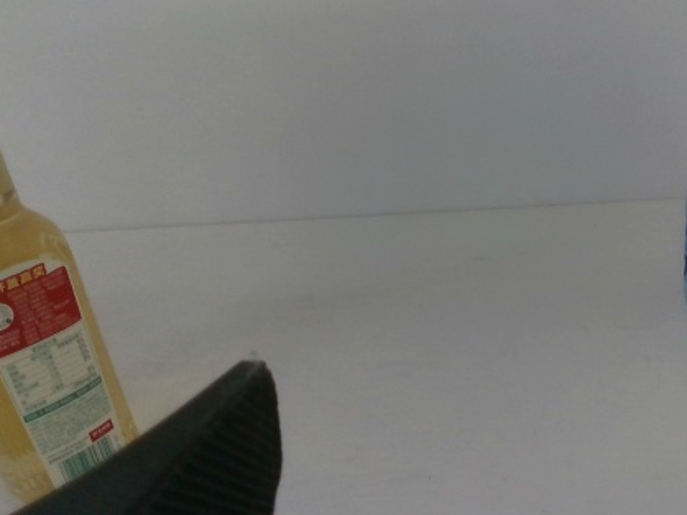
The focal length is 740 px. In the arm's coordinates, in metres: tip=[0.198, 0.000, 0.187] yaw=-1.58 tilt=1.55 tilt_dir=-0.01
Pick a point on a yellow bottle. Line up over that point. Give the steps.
Yellow bottle: pixel (13, 333)
Going straight down, the gripper lands: below the image
Offset right in the image ≈ -0.200 m
Offset up in the image ≈ 0.167 m
Image right, in the arm's axes = (cos(yaw), sin(yaw)) = (cos(-1.58), sin(-1.58)) = (-0.009, -1.000)
Image up, in the arm's axes = (-sin(yaw), cos(yaw)) = (1.000, -0.009)
Move = offset right × image right + offset up × image up = -0.200 × (-0.009, -1.000) + 0.167 × (1.000, -0.009) = (0.169, 0.198) m
Goal = tip + move = (0.198, 0.000) + (0.169, 0.198) = (0.367, 0.198) m
Length of the move = √(0.169² + 0.198²) = 0.260 m
Lined up before the move (within 0.02 m)? 0.260 ≥ 0.02, so no
